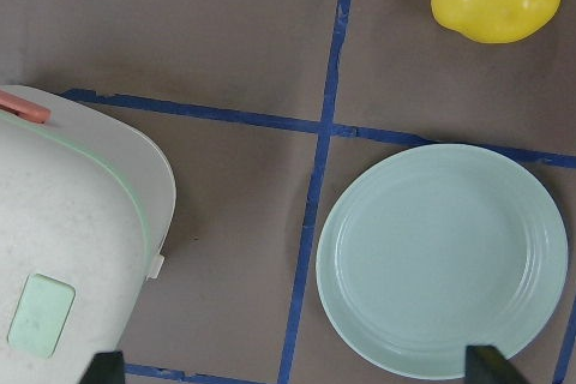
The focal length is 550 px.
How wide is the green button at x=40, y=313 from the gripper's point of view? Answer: Best guess: 0.026 metres.
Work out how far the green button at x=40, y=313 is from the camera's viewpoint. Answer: Roughly 0.292 metres from the viewpoint.
